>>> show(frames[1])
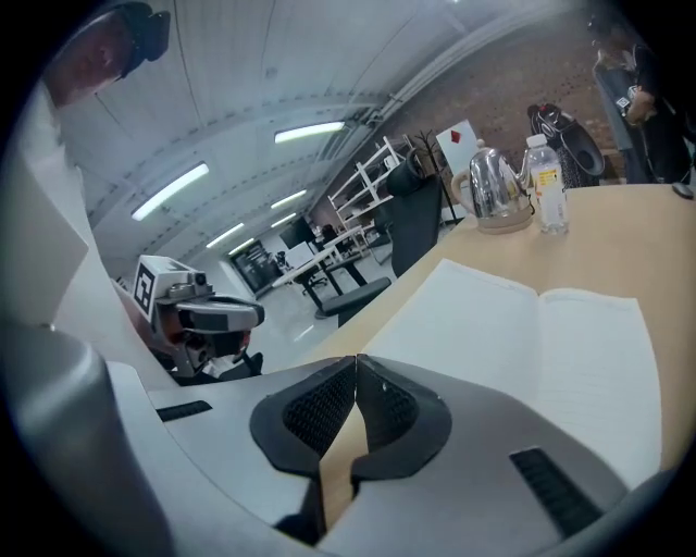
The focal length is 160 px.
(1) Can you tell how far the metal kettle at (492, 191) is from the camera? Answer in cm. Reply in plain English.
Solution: 31.2 cm or so.
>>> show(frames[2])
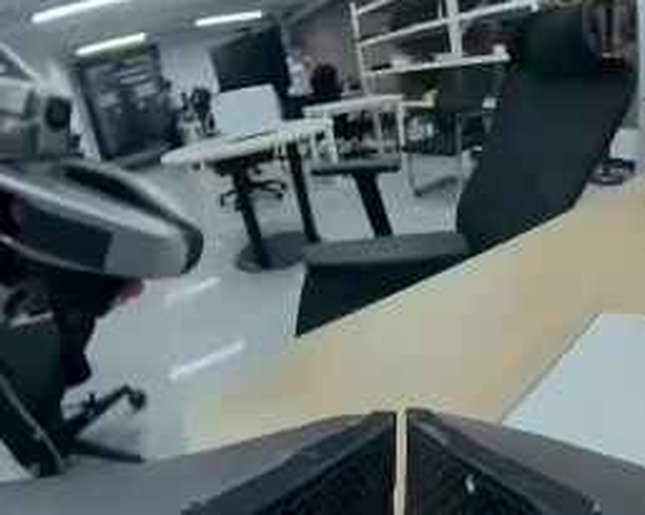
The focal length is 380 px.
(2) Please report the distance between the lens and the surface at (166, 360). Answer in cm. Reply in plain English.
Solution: Around 172.3 cm.
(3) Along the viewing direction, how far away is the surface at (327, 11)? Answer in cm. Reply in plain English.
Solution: About 474.8 cm.
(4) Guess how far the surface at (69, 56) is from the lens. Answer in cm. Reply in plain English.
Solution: About 448.0 cm from the camera.
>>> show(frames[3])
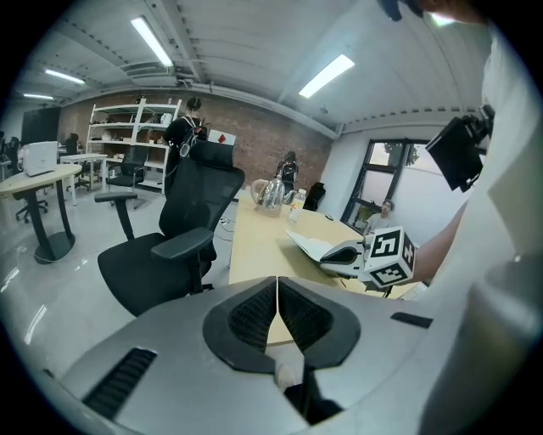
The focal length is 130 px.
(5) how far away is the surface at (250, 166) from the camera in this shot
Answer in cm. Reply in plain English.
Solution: Around 308.5 cm.
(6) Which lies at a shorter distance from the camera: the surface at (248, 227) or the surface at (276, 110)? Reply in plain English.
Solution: I'd say the surface at (248, 227).
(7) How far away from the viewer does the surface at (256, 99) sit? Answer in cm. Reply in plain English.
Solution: Around 229.8 cm.
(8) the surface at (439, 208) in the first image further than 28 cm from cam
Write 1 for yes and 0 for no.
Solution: 1
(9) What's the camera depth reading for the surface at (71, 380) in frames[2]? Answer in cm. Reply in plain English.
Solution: Depth: 102.3 cm.
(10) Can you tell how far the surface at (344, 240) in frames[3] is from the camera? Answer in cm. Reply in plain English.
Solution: Roughly 71.6 cm.
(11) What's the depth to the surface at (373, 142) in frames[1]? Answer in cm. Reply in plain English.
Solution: About 297.4 cm from the camera.
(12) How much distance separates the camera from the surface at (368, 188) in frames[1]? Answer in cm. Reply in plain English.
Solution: I'd say 327.9 cm.
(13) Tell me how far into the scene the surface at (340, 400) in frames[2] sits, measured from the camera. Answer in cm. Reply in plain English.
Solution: Depth: 27.4 cm.
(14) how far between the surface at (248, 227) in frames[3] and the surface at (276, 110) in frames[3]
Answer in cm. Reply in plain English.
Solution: That's roughly 329.9 cm.
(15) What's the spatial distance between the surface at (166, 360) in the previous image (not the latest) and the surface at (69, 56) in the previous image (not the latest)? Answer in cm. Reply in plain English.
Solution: ~503.6 cm
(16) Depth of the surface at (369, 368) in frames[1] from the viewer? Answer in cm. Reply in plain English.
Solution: The camera is 9.2 cm from the surface at (369, 368) in frames[1].
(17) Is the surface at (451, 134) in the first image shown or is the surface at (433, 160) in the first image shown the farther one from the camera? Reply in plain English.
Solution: The surface at (433, 160) in the first image shown, it's more distant.
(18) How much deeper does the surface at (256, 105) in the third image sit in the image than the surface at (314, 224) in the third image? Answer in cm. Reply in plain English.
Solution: The surface at (256, 105) in the third image is 170.6 cm farther back.
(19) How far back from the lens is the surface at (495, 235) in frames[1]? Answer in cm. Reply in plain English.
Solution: It's 33.9 cm away.
